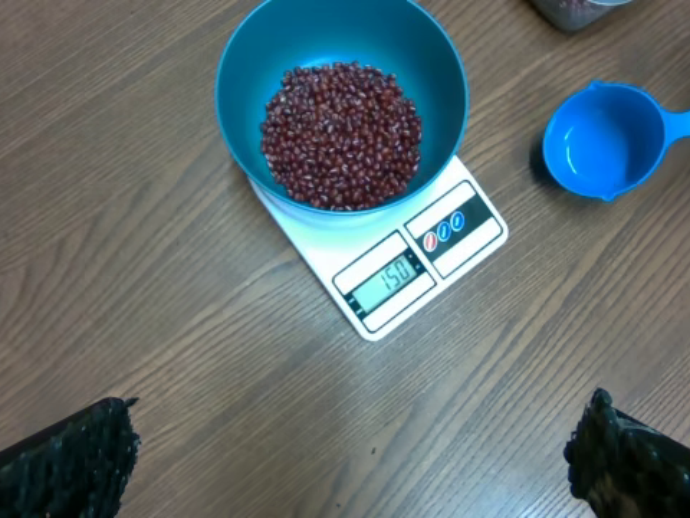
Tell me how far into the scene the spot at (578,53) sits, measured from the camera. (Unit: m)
0.431 metres

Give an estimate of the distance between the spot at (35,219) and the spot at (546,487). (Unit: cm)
47.0 centimetres

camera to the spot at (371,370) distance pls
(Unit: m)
0.378 metres

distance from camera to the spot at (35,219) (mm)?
391 millimetres

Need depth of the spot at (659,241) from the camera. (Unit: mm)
403 millimetres

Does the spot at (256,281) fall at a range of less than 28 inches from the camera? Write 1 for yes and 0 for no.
1

